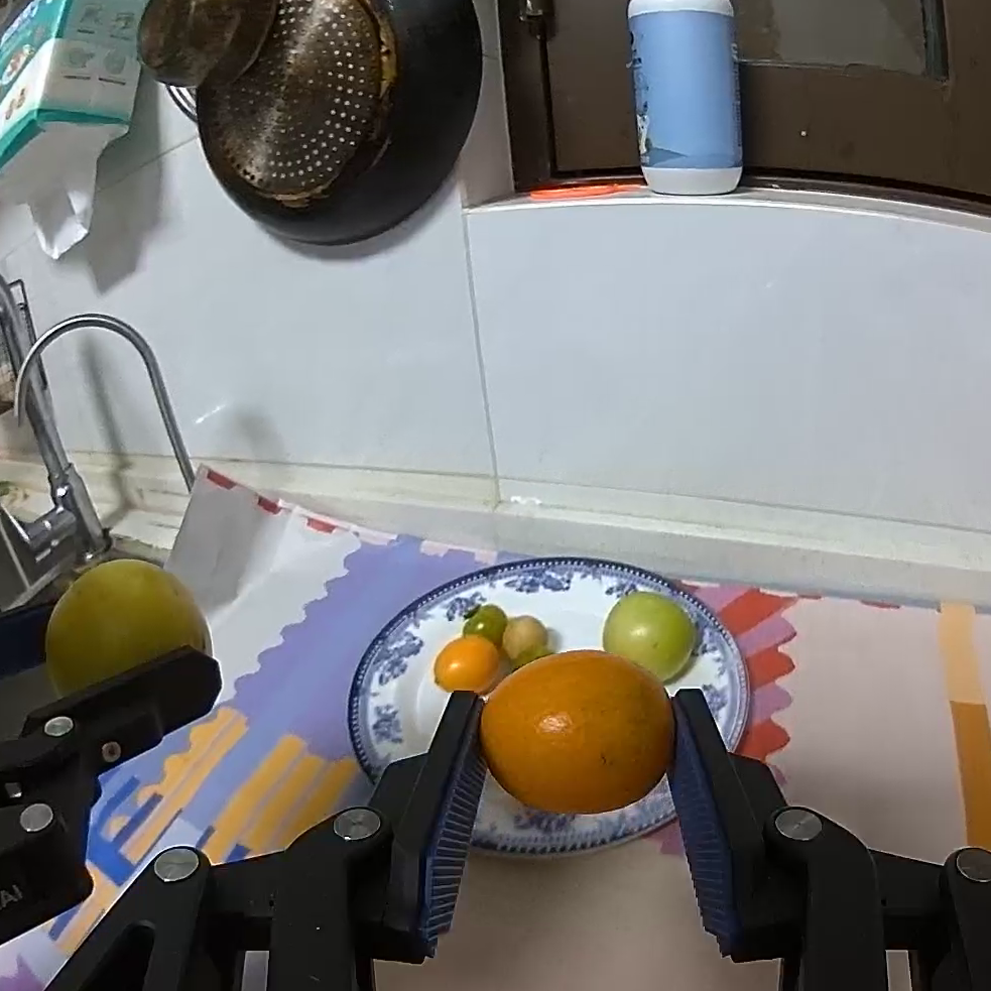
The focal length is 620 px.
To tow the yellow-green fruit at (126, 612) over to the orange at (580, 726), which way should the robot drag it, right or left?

right

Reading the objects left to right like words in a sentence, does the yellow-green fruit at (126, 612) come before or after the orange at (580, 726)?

before

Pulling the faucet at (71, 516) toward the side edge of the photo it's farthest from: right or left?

right

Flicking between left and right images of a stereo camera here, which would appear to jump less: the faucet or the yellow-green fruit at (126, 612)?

the faucet

